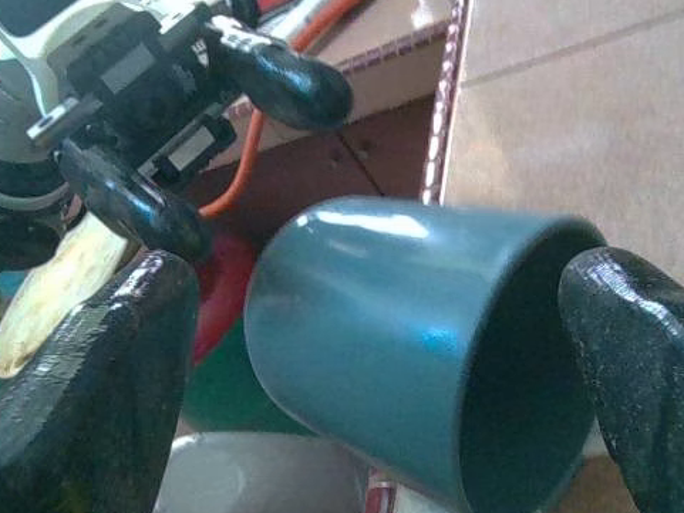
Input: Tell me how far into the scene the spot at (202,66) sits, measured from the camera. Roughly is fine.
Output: About 22 cm.
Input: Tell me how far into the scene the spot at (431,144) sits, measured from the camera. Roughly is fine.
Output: About 28 cm.
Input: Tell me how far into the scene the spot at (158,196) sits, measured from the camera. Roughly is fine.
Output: About 16 cm.
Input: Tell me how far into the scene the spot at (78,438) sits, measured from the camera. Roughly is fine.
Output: About 6 cm.
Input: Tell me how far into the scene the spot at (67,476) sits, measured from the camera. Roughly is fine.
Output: About 6 cm.
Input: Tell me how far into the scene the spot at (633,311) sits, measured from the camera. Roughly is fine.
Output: About 8 cm.
